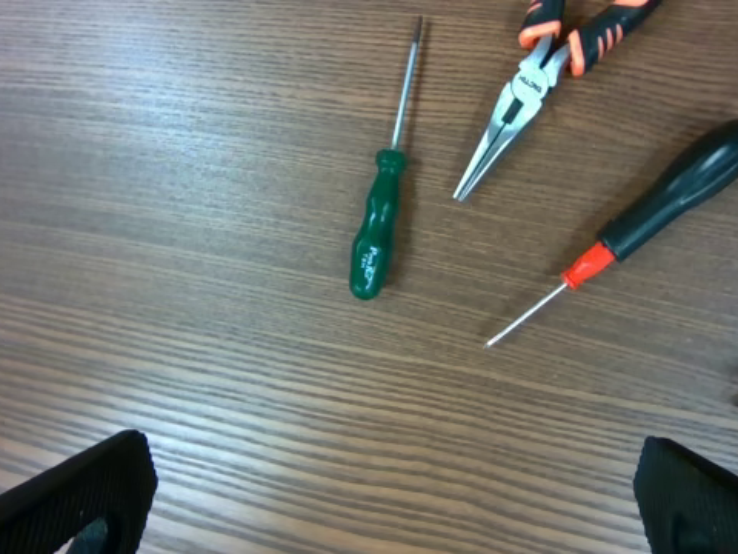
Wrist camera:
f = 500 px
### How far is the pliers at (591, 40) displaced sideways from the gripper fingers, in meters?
0.084 m to the right

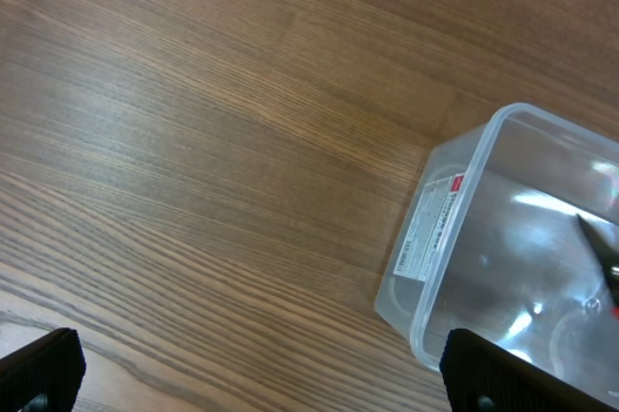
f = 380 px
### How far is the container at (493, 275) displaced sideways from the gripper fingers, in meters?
0.210 m to the right

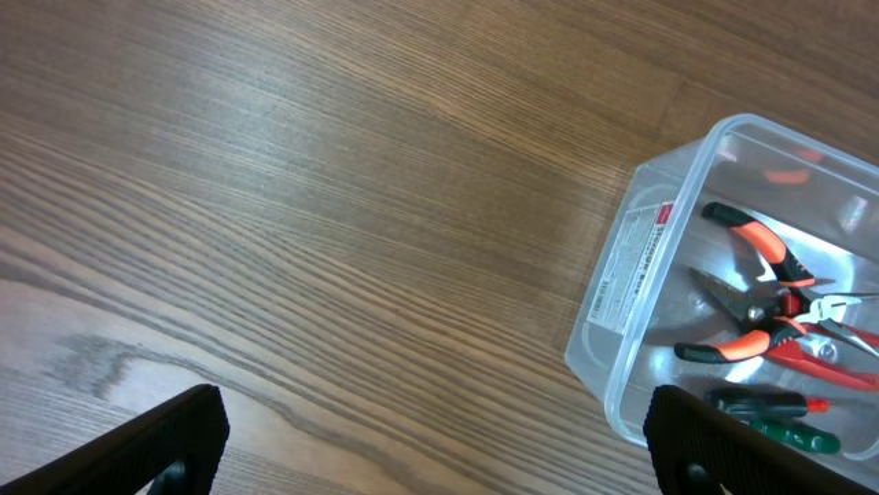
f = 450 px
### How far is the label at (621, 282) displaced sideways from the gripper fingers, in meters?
0.110 m to the right

